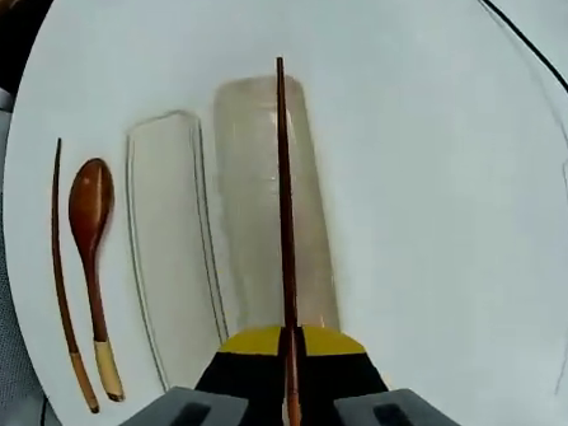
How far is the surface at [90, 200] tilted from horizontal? 2°
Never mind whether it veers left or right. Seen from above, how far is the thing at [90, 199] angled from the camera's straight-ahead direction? 3°
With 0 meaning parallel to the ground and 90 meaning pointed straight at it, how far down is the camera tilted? 85°
